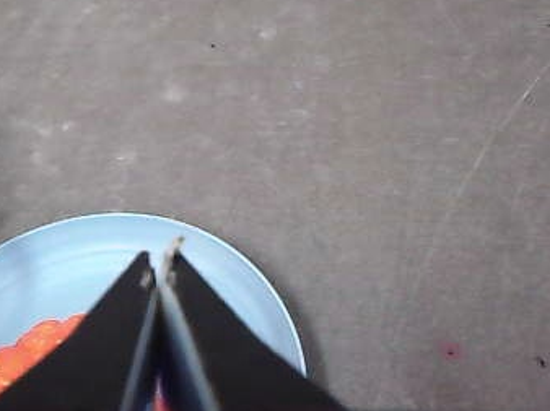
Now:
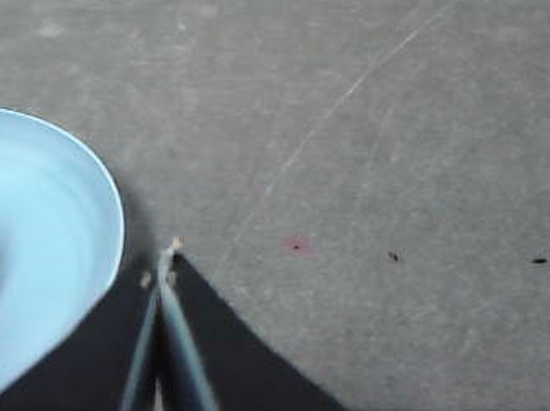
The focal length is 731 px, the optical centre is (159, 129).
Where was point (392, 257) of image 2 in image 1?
[540, 362]
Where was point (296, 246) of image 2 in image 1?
[451, 351]
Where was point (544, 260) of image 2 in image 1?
out of view
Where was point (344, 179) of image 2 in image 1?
[484, 272]
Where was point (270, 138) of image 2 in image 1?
[408, 225]
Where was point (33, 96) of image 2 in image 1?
[175, 177]
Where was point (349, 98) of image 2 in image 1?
[476, 172]
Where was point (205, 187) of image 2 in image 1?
[356, 283]
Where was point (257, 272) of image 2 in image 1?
[419, 379]
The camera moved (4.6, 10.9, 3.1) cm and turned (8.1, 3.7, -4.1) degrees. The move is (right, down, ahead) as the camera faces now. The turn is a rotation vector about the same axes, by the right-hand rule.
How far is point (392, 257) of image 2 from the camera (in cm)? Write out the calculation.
In image 1: (540, 362)
Lens distortion: small
Corrected for the turn = (540, 362) rotated by (-8.1, -3.7, 4.1) degrees = (481, 499)
Disparity in y = 499 - 257 = 242 px
Pixels from centre = 499 - 129 = 370 px
Depth = (focal length * move down - pixels from centre * move ahead) / disparity = (731 * 10.9 - 370 * 3.1) / 242 = (7967.9 - 1147) / 242 = 6820.9 / 242 = 28.2 cm
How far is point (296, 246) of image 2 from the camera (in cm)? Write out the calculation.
In image 1: (451, 351)
Lens distortion: small
Corrected for the turn = (451, 351) rotated by (-8.1, -3.7, 4.1) degrees = (392, 483)
Disparity in y = 483 - 246 = 237 px
Pixels from centre = 483 - 129 = 354 px
Depth = (focal length * move down - pixels from centre * move ahead) / disparity = (731 * 10.9 - 354 * 3.1) / 237 = (7967.9 - 1097.4) / 237 = 6870.5 / 237 = 29.0 cm
